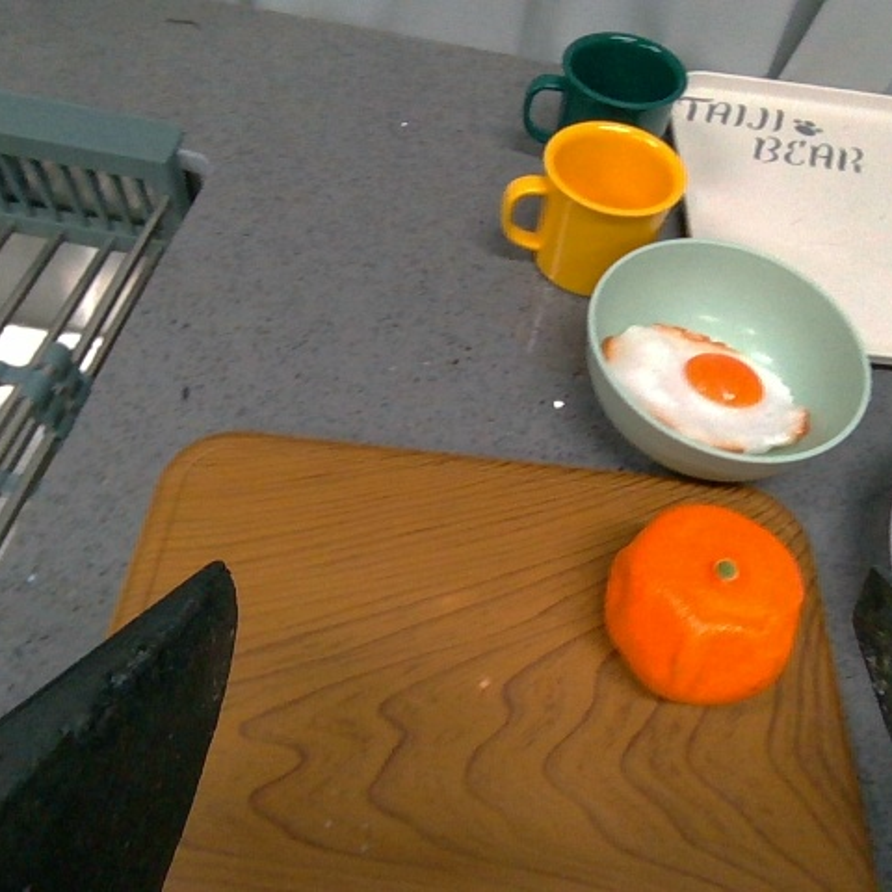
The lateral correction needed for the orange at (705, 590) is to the right.
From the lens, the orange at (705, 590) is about 259 millimeters away.
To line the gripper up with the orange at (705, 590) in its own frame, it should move 72 millimeters to the right and 103 millimeters down.
